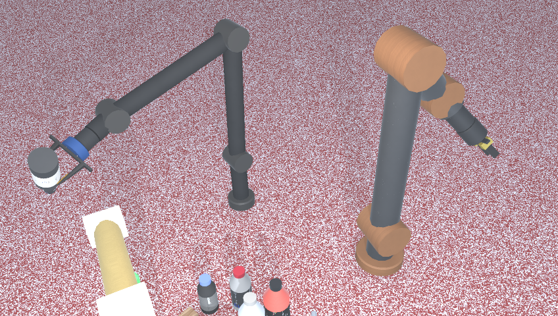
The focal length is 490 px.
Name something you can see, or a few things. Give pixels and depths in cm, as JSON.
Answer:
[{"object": "bottle", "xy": [239, 286], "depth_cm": 123.7}]

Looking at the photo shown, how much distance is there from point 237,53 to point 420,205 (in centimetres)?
77.6

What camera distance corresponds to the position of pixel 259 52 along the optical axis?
8.236 feet

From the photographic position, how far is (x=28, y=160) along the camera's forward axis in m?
1.05

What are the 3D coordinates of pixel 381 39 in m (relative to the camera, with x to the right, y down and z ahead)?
(0.217, -0.252, 1.044)

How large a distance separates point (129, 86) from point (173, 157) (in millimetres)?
617

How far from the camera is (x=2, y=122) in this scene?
6.734ft

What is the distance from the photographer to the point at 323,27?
8.991ft

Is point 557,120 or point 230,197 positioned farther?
point 557,120

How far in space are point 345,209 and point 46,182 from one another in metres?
0.89

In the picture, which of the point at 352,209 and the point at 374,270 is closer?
the point at 374,270

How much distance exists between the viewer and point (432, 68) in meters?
1.00

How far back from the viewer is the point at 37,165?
3.455 feet

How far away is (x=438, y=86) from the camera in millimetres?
1164

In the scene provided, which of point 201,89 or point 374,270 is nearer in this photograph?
point 374,270

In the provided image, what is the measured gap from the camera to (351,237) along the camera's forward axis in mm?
1494

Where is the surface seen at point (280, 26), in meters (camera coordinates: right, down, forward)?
(0.009, -0.745, 2.776)

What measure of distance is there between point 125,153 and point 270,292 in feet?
3.12
